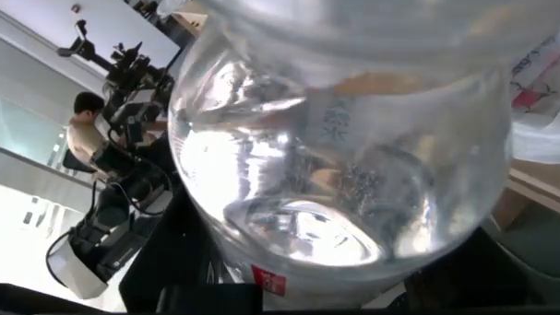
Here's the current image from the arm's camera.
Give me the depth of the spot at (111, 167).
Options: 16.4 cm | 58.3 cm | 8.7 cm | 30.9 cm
58.3 cm
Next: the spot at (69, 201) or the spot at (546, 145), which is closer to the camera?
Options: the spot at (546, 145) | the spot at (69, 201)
the spot at (546, 145)
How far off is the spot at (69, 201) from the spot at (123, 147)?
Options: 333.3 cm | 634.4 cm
333.3 cm
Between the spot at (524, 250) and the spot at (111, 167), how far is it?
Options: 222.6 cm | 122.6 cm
122.6 cm
